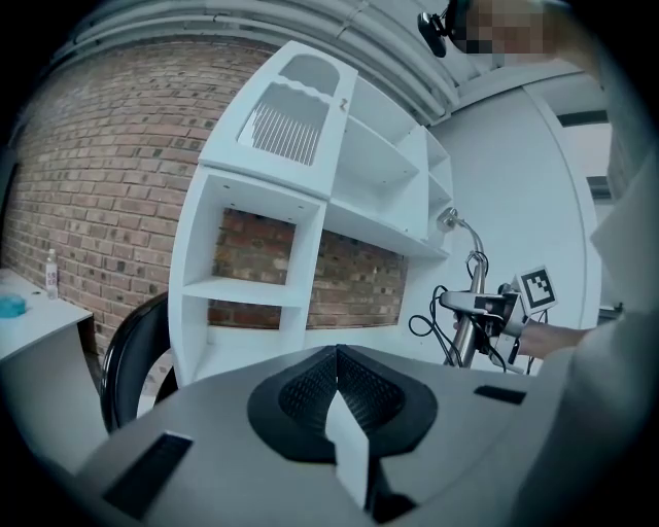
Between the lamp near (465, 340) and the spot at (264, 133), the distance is 539 mm.
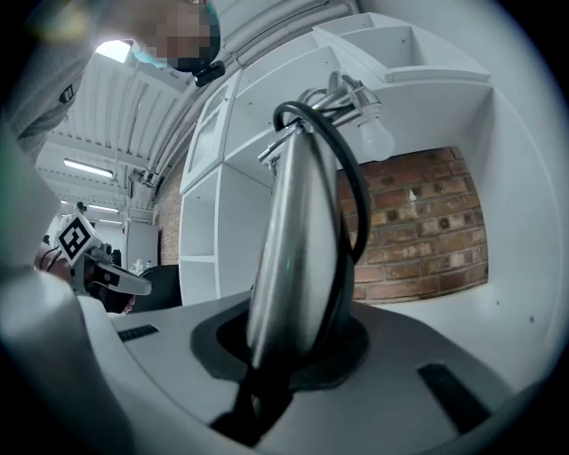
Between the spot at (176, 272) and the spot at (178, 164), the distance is 2049 mm.
